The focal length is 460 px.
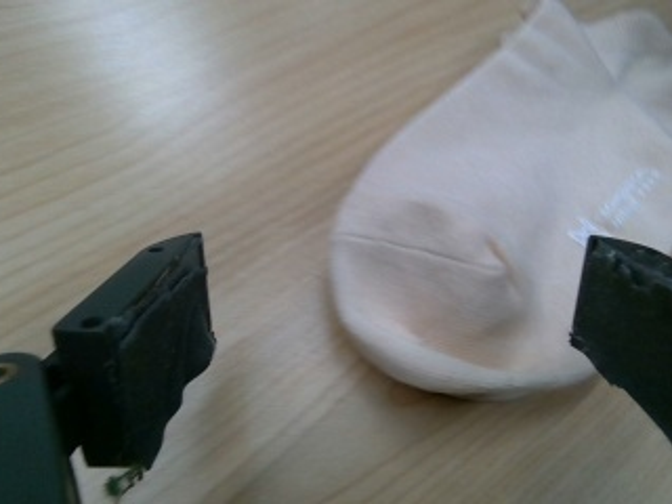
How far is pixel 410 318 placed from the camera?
0.114 metres

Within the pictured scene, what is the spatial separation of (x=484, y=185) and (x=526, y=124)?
0.040 meters

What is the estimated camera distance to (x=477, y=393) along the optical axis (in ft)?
0.366

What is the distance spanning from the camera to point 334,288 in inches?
4.98

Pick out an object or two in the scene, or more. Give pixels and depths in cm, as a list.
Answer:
- sock [519,221]: 13.4 cm

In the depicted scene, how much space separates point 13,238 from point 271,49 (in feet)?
0.385

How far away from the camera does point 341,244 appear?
132mm

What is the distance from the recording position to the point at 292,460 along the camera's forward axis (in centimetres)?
10.4

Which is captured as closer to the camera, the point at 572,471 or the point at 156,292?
the point at 156,292

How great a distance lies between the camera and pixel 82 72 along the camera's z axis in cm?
17.3

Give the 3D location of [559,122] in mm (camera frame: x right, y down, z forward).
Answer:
(84, -48, 168)

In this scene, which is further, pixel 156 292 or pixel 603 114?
pixel 603 114

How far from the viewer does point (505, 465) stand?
0.106m

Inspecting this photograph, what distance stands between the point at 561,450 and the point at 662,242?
7.6 centimetres

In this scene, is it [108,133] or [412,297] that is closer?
[412,297]

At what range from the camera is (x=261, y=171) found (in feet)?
0.494

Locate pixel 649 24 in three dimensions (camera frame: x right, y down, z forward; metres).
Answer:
(0.143, -0.104, 0.202)
